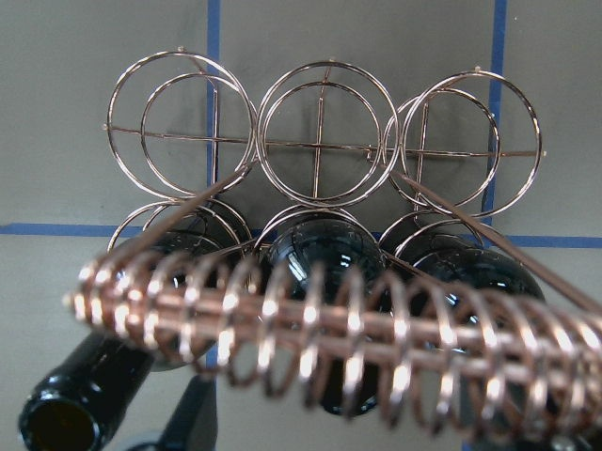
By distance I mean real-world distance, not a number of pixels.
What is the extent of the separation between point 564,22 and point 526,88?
0.062m

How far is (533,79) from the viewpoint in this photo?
0.365 metres

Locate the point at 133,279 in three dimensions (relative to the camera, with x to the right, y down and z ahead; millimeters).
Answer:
(-25, 8, 64)

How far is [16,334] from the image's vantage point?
1.273 feet

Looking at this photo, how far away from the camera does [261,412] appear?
398 millimetres

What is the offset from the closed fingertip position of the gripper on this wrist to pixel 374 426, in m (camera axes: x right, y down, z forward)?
(0.054, 0.126, 0.240)

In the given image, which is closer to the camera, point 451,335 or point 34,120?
point 451,335

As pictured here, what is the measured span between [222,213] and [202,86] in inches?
4.20

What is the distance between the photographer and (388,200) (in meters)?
0.375

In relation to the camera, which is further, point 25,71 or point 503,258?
point 25,71

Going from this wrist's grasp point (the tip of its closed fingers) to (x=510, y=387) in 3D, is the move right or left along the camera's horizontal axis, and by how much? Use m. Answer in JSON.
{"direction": "right", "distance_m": 0.042}

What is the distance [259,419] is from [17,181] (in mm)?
297

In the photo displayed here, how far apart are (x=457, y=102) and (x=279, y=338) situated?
35.2cm

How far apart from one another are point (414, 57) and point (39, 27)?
30.9 cm

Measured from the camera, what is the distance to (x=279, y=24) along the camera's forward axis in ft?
1.173

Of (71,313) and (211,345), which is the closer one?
(211,345)

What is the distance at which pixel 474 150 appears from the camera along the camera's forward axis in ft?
1.220

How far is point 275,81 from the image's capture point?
0.363m

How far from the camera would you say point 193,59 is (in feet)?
1.175

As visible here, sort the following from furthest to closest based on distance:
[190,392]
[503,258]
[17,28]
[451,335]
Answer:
[17,28] → [503,258] → [190,392] → [451,335]

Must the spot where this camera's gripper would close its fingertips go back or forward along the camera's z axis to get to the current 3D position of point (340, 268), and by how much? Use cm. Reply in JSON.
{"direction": "forward", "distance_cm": 4.4}

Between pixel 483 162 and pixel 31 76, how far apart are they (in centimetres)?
38.6

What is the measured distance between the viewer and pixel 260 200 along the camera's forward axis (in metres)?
0.375

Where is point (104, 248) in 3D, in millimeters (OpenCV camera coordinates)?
(-172, 20, 379)

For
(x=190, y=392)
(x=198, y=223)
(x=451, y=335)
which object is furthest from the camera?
(x=198, y=223)

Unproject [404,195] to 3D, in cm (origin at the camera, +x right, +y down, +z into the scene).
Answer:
(8.6, -2.5, 37.1)

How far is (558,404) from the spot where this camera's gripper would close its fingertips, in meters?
0.090
